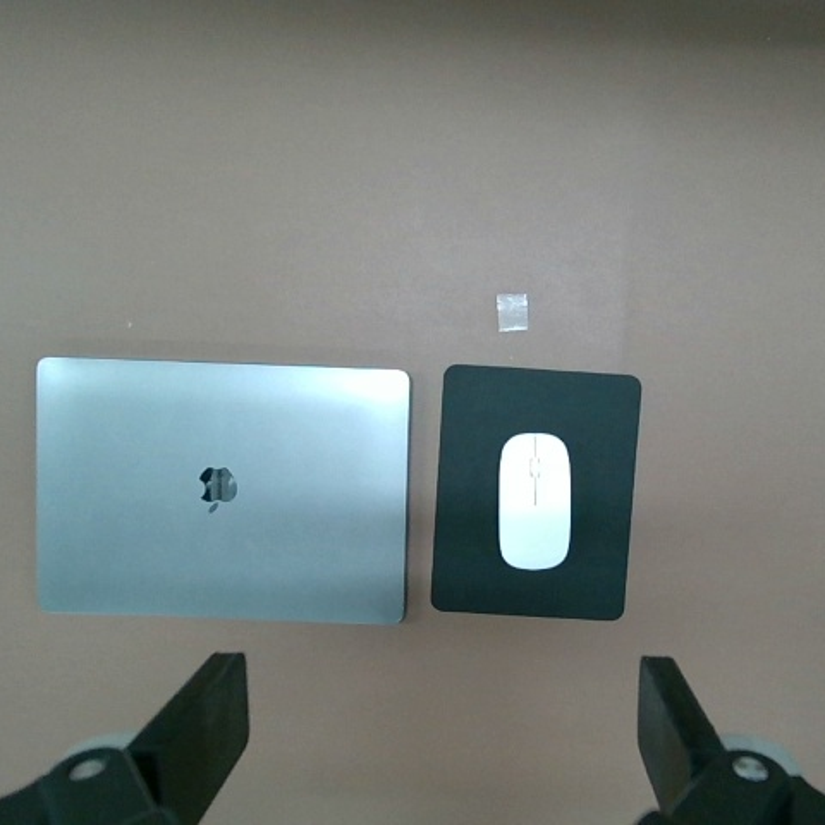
The side of the gripper that the white mouse is on is the right.
The horizontal and vertical correction to target the small tape square is three centimetres right and twelve centimetres up.
Counting only the direction the gripper points, the small tape square is ahead of the jaw tips by thirty-nine centimetres.
The remaining forward travel before the fingers are even with the silver laptop is thirty-seven centimetres.
In this image, the silver laptop sits on the gripper's left.
